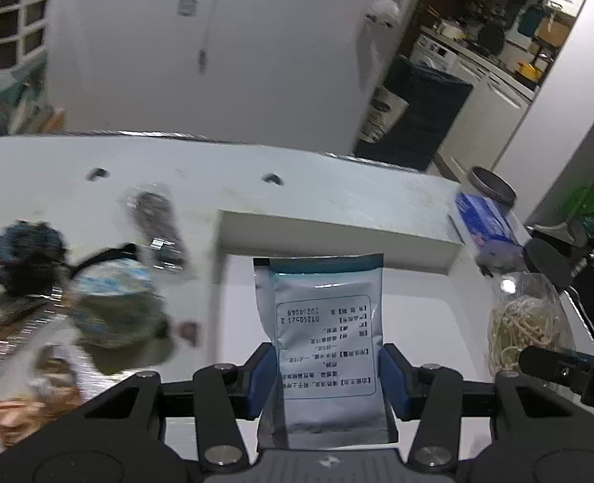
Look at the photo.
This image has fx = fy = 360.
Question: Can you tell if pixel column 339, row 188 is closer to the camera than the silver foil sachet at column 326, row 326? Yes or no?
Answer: no

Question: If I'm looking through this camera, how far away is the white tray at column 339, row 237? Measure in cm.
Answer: 41.4 centimeters

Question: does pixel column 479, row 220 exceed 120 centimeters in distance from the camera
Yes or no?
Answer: no

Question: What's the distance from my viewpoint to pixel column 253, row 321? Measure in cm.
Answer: 34.1 centimeters

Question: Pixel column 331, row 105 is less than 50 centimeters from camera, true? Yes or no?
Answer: no

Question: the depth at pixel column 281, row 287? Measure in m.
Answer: 0.156 meters

